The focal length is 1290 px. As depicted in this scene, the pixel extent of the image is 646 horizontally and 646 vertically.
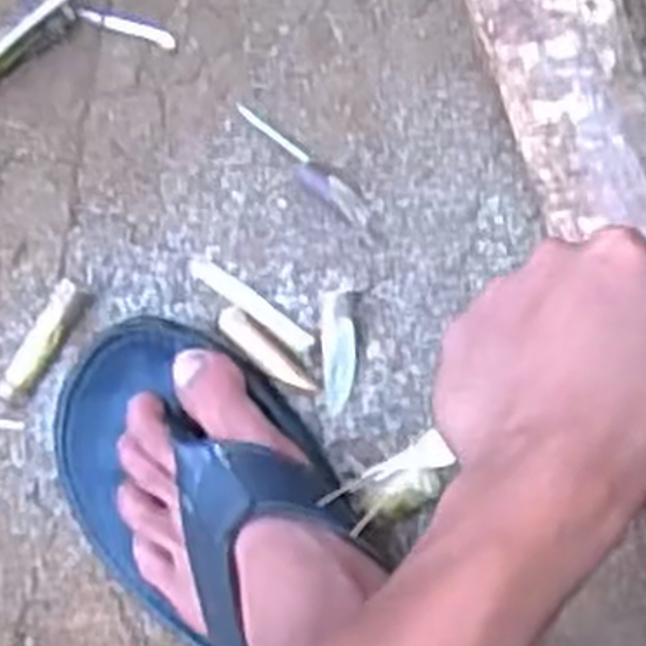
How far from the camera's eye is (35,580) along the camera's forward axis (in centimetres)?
64.1

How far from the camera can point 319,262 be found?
616mm

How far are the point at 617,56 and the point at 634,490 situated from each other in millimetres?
233

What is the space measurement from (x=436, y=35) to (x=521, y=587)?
338 millimetres

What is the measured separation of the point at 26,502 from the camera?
64.0 centimetres

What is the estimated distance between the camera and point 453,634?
334 mm

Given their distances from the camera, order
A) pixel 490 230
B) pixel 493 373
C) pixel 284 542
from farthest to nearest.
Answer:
pixel 490 230, pixel 284 542, pixel 493 373

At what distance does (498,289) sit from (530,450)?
7.5cm

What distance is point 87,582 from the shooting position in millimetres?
634

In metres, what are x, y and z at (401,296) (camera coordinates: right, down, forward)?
(0.037, -0.012, 0.605)

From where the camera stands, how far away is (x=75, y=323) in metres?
0.64

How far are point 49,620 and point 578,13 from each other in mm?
380

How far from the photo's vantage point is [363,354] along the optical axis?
60.4cm

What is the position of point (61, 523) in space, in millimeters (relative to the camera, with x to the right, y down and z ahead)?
(-125, 97, 638)

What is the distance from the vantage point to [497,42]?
1.817 feet

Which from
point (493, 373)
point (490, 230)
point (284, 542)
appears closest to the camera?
point (493, 373)

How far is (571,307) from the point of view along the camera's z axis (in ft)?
1.33

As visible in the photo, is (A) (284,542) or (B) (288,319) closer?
(A) (284,542)

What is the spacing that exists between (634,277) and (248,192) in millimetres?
267

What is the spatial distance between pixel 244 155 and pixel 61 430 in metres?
0.16

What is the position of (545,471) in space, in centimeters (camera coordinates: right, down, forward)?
(6.4, 4.3, 36.8)

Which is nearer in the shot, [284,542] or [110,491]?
[284,542]
